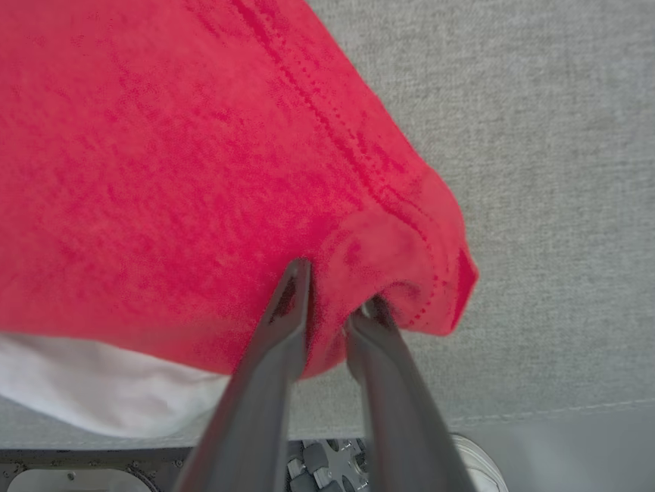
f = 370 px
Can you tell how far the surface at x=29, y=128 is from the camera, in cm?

10.2 centimetres

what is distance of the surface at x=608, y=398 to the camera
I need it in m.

0.138 metres

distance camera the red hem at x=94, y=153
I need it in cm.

10.5 centimetres

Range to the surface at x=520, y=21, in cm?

10.7 centimetres

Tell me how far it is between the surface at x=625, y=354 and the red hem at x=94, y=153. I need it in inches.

7.3 inches

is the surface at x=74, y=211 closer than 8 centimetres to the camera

Nope

